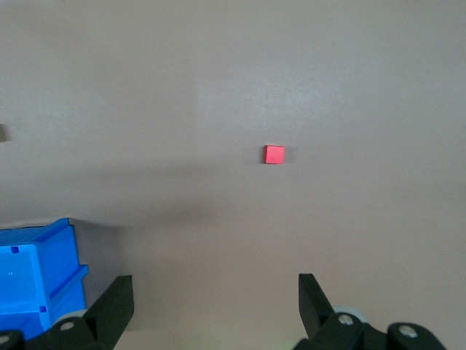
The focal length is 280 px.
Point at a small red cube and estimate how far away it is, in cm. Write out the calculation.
Pixel: (274, 153)
Opposite edges: (264, 154), (284, 154)
Apparent span = 284 - 264 = 20 px
Actual span: about 4.1 cm
Depth = focal length * actual span / apparent span = 280 * 4.1 / 20 = 57.4 cm
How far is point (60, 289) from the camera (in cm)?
54.5
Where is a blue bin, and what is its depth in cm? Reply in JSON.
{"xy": [42, 273], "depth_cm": 49.2}
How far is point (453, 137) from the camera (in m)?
0.61
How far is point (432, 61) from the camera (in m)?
0.58
